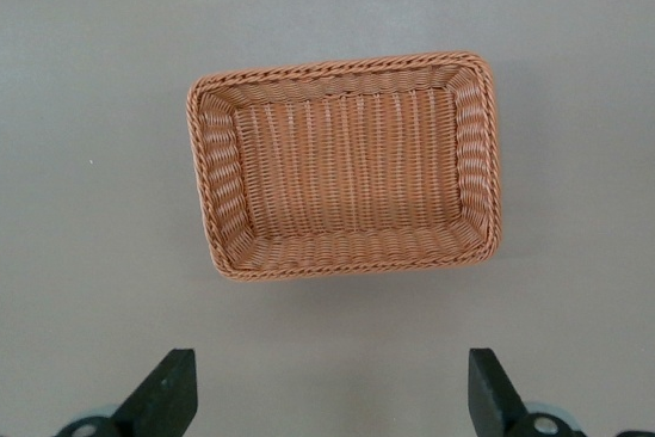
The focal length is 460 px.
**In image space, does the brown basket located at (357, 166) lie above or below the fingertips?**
above

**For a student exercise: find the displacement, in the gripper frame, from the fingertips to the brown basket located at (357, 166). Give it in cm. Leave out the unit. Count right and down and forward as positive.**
(+0.3, -4.8, +42.2)

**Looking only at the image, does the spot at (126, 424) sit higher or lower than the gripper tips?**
lower

